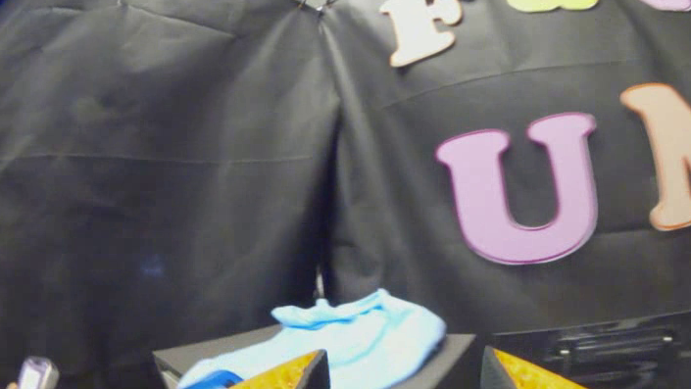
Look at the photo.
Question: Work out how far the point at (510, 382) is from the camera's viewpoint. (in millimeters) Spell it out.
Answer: eighty-eight millimetres

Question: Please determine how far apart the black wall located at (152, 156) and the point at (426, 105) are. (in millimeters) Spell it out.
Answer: five hundred forty-two millimetres

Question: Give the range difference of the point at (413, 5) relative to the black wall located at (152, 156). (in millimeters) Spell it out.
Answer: two hundred nineteen millimetres

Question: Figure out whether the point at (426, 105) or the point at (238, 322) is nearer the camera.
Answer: the point at (238, 322)

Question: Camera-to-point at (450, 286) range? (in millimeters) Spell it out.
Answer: six hundred five millimetres

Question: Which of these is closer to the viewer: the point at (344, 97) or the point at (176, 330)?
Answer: the point at (176, 330)

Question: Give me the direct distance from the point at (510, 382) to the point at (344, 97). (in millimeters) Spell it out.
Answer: seven hundred seventy-four millimetres

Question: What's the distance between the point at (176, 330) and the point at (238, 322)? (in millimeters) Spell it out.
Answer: one hundred twenty-eight millimetres

